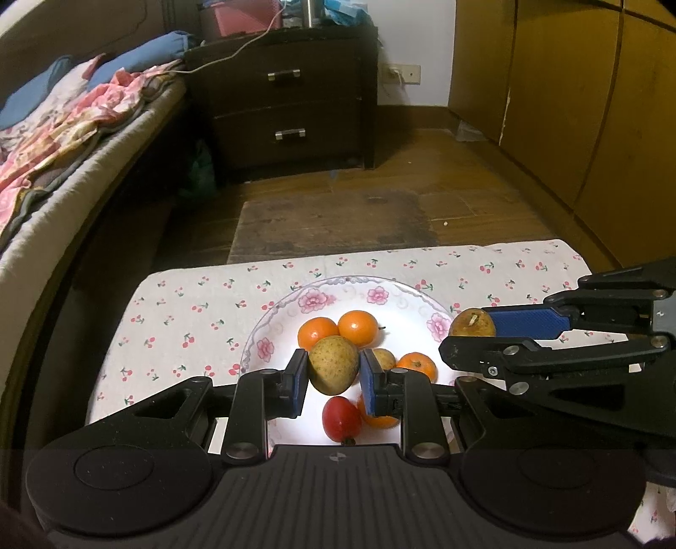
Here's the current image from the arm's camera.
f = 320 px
What's the range from the camera to the cherry-print cloth at 190,304 in meters? Tell me briefly.
Answer: Around 0.324 m.
What's the range from the camera to the yellow-brown speckled pear at 334,368 in meters? Tell me briefly.
Answer: Around 0.148 m.
What's the range from the camera to the spot at pixel 115,246 in meters? Tell me briefly.
Answer: Around 0.386 m.
What's the range from the camera to the dark nightstand at 292,106 in meters? Tell me briefly.
Answer: Around 0.831 m.
What's the range from the camera to the white flowered plate at 271,338 in meters? Tell me briefly.
Answer: Around 0.267 m.
What's the range from the camera to the spot at pixel 445,292 in meters? Tell me briefly.
Answer: Around 0.321 m.
